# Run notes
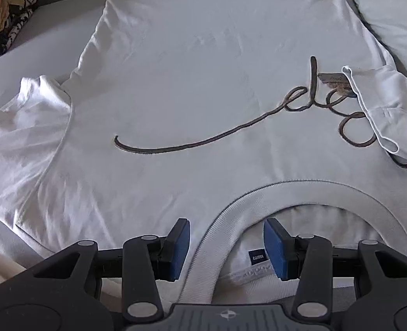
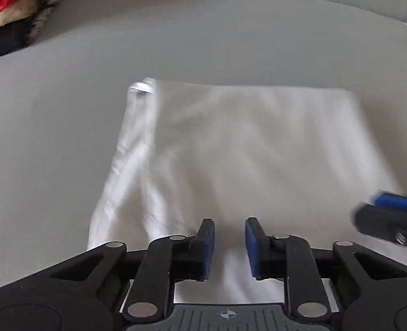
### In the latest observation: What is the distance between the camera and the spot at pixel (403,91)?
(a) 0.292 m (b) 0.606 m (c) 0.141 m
(a)

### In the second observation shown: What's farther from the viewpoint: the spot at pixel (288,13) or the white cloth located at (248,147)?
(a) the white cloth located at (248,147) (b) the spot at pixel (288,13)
(b)

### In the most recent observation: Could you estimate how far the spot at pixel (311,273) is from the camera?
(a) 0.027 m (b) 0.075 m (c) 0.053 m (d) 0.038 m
(b)

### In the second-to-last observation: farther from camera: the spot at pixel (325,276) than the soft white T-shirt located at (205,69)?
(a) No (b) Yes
(a)

